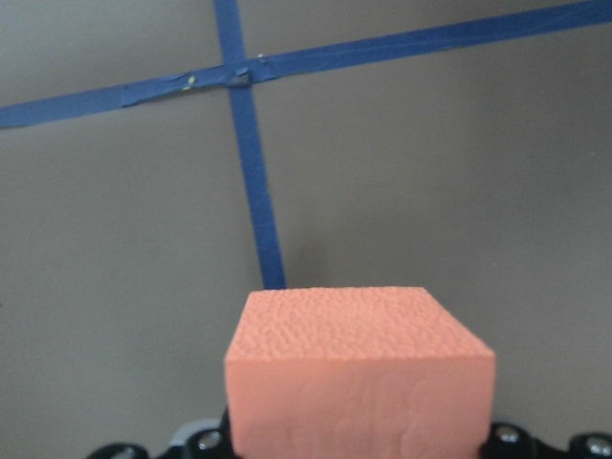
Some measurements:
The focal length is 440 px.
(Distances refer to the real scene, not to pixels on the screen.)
### Please give distance of the spot at pixel [586, 78] from the spot at pixel [205, 202].
Around 16.8 cm

### Please give distance of the spot at pixel [555, 343] from the spot at pixel [184, 26].
Around 20.9 cm

### Please give distance of the spot at pixel [205, 28] from the spot at pixel [286, 78].
Around 3.9 cm

